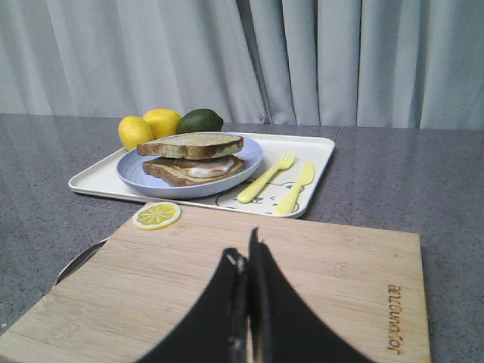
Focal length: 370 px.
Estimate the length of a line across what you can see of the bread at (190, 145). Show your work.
Actual size ≈ 16.2 cm
Endpoints: (138, 145), (243, 145)
Apparent size = 243 - 138 = 105 px
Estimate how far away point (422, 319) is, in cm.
28.8
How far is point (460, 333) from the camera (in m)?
0.294
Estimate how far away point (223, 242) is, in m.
0.400
